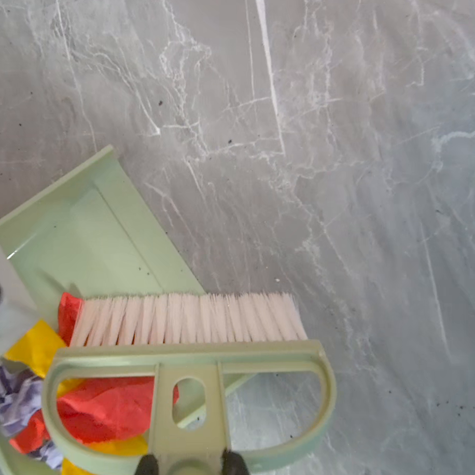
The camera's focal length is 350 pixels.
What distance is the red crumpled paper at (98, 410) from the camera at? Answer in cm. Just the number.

13.9

